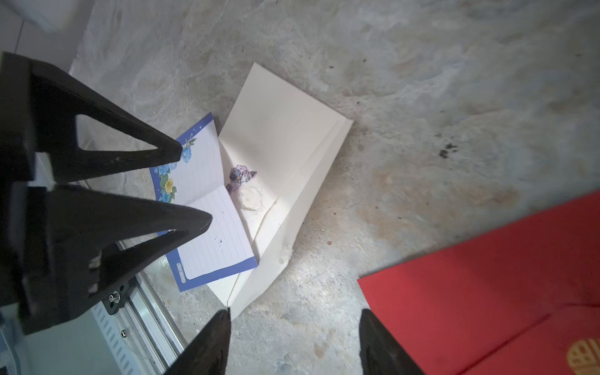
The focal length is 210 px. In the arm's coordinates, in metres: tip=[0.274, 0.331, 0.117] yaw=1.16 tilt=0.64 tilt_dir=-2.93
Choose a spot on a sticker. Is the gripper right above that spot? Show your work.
Sticker: pixel (240, 175)
Going straight down, the gripper lands at: (333, 266)
Offset right in the picture ≈ -0.098 m
Offset up in the picture ≈ 0.083 m
Picture right, in the arm's axes = (cos(yaw), sin(yaw)) = (cos(1.16), sin(1.16)) = (0.399, 0.917)
Picture up, in the arm's axes = (-sin(yaw), cos(yaw)) = (-0.917, 0.399)
Move = offset right · picture right + offset up · picture up = -0.098 · (0.399, 0.917) + 0.083 · (-0.917, 0.399) = (-0.115, -0.057) m
New position = tip + move = (0.274, 0.331) + (-0.115, -0.057) = (0.159, 0.274) m
Distance to move = √((-0.115)² + (-0.057)²) = 0.128 m
Lined up (within 0.02 m)? 0.128 ≥ 0.02, so no
